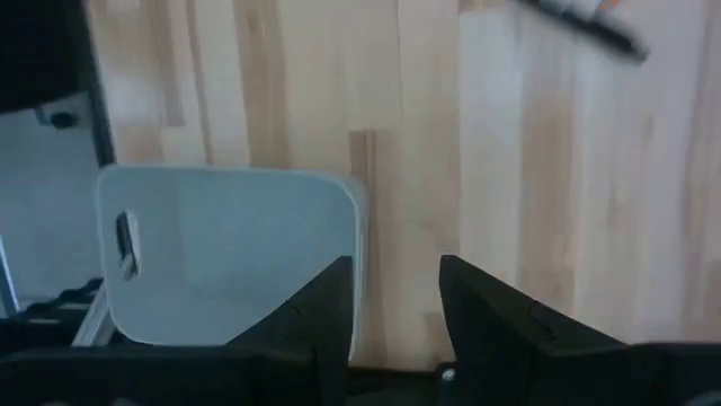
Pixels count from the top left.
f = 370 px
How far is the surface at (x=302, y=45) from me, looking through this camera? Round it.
Depth: 0.28 m.

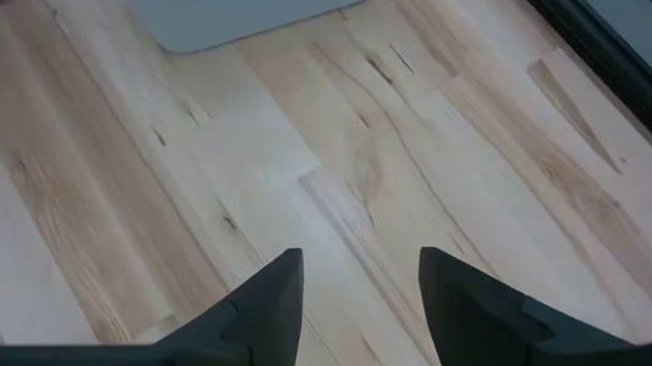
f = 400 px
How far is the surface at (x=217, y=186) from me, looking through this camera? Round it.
Depth: 0.26 m.

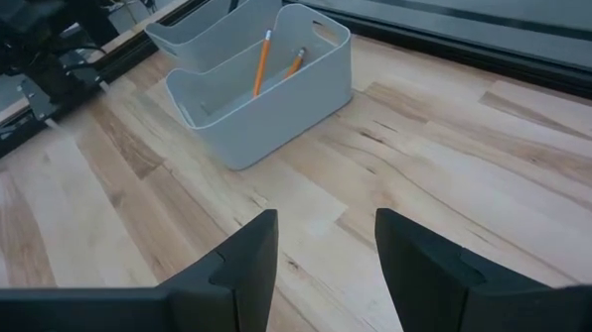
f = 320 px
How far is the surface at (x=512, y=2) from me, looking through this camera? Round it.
Depth: 0.46 m.

